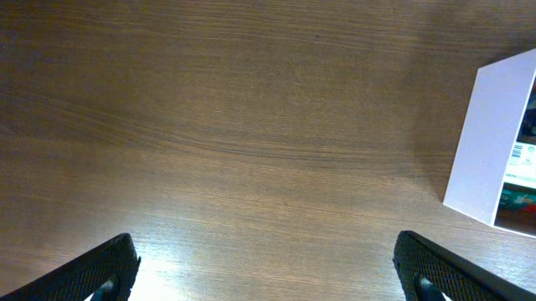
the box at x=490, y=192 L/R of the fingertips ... right
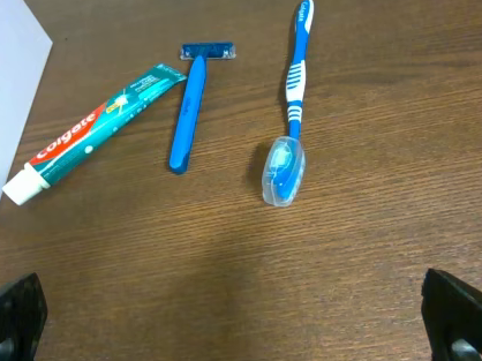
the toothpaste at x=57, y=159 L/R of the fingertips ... left
